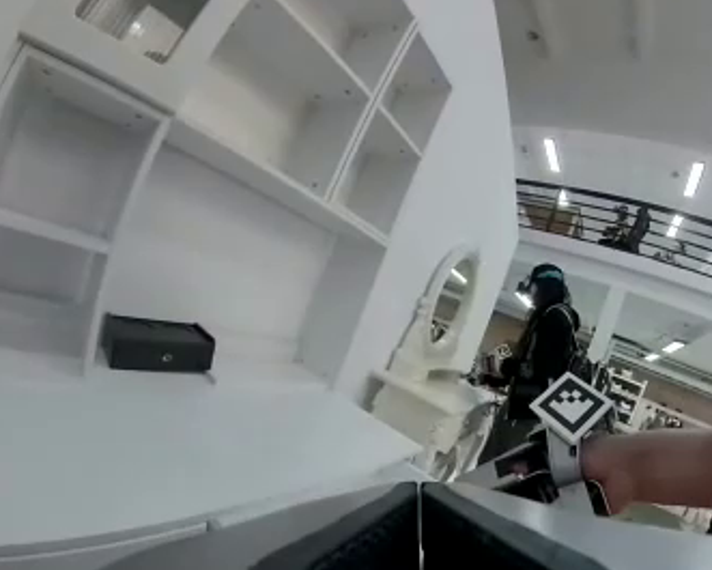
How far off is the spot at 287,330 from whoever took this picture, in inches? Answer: 44.9 in.
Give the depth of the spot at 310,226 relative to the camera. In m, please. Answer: 1.107 m.
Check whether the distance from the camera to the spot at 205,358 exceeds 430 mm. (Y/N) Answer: Y.
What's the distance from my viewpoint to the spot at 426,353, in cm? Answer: 175.0 cm.
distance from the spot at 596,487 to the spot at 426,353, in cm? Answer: 155.9 cm.
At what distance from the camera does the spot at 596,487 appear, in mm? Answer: 212 mm.
